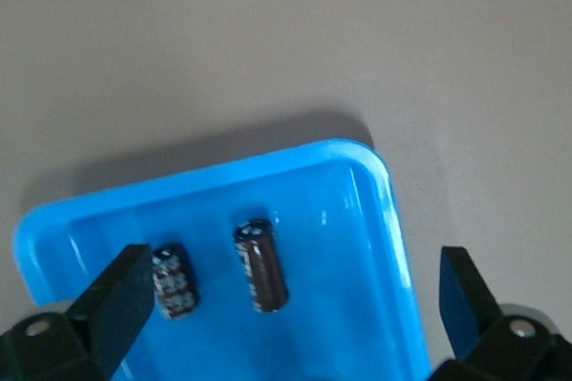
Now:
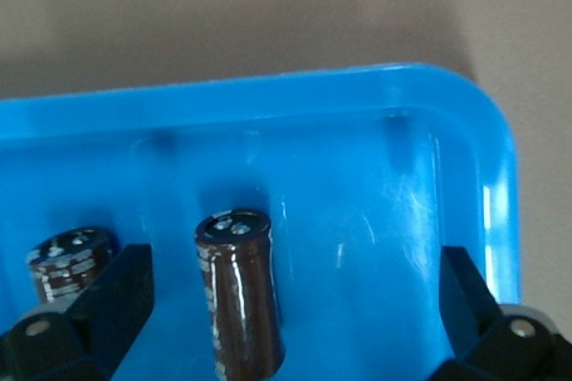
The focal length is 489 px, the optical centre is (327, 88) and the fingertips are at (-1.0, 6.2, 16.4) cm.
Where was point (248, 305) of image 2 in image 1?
[266, 270]
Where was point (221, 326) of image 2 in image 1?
[255, 283]
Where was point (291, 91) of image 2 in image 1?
[275, 162]
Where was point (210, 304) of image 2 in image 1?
[247, 273]
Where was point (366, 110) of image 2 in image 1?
[313, 166]
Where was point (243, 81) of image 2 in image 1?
[250, 162]
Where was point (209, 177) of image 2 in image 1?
[235, 207]
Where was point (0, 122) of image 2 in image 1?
[108, 200]
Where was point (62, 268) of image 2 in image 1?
[164, 268]
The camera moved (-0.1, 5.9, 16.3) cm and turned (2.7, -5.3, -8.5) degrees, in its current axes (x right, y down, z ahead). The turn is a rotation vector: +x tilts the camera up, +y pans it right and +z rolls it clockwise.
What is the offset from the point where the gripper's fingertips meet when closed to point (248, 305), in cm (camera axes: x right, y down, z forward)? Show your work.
Match in image 1: (266, 270)
Lens distortion: small
Corrected for the turn = (266, 270) rotated by (-2.7, 5.3, 8.5) degrees = (283, 287)
Shift in x = 283 - 248 = 35 px
Pixels from centre = 283 - 327 = -44 px
Depth = (focal length * move right - pixels from centre * move ahead) / shift = (489 * (-0.1) - (-44) * 16.3) / 35 = (-48.9 - (-717.2)) / 35 = 668.3 / 35 = 19.1 cm
Right of the camera = (x - centre x) * depth / focal length = (248 - 327) * 19.1 / 489 = -3.1 cm
Down from the camera = (y - centre y) * depth / focal length = (305 - 88) * 19.1 / 489 = 8.5 cm
Offset = (right, down, depth) - fingertips = (-3.1, 8.5, 19.1) - (-1.0, 6.2, 16.4) = (-2.1, 2.3, 2.7) cm
Between the fingers? no
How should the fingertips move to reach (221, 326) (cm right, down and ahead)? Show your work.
Match in image 1: (255, 283)
Lens distortion: small
Corrected for the turn = (255, 283) rotated by (-2.7, 5.3, 8.5) degrees = (270, 298)
Shift in x = 270 - 221 = 49 px
Pixels from centre = 270 - 327 = -57 px
Depth = (focal length * move right - pixels from centre * move ahead) / shift = (489 * (-0.1) - (-57) * 16.3) / 49 = (-48.9 - (-929.1)) / 49 = 880.2 / 49 = 18.0 cm
Right of the camera = (x - centre x) * depth / focal length = (221 - 327) * 18.0 / 489 = -3.9 cm
Down from the camera = (y - centre y) * depth / focal length = (326 - 88) * 18.0 / 489 = 8.8 cm
Offset = (right, down, depth) - fingertips = (-3.9, 8.8, 18.0) - (-1.0, 6.2, 16.4) = (-2.9, 2.6, 1.6) cm
Between the fingers? no
